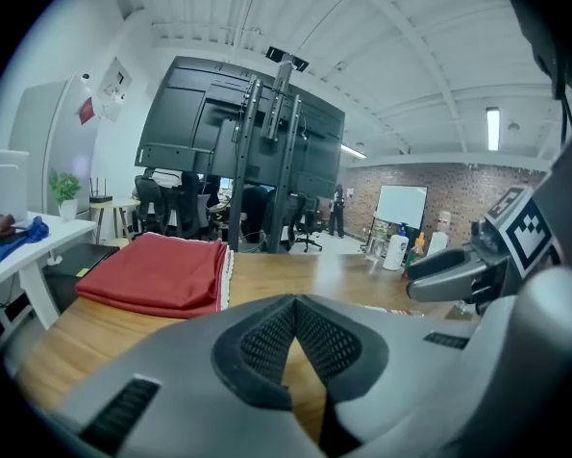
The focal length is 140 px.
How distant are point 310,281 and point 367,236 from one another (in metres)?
4.609

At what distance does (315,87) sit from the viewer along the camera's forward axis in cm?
172.9

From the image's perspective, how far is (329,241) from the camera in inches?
150.22

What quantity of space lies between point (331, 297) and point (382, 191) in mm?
4034

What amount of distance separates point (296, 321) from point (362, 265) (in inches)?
21.50

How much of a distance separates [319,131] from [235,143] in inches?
19.02

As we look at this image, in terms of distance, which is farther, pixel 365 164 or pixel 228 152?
pixel 365 164

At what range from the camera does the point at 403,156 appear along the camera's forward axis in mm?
3186

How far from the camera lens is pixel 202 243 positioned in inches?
16.91

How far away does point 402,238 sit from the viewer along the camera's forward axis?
49.1cm

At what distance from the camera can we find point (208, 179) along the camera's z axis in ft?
4.708

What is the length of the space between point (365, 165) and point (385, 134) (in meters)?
1.840

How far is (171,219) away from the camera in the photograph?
1285 mm

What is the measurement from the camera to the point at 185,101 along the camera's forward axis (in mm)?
513

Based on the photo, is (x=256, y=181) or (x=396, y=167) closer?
(x=256, y=181)

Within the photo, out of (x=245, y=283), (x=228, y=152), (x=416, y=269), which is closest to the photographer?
(x=416, y=269)

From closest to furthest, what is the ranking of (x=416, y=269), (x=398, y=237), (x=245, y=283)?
(x=416, y=269) → (x=245, y=283) → (x=398, y=237)

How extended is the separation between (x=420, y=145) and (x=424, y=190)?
160.5 cm

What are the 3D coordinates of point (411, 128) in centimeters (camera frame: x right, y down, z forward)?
(278.6, -222.0, 215.9)

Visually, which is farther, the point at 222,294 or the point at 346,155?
the point at 346,155

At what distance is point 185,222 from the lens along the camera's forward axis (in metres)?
1.350

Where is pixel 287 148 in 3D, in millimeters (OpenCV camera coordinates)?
(6, -391, 651)

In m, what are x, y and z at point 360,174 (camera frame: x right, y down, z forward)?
(2.642, -1.938, 4.641)
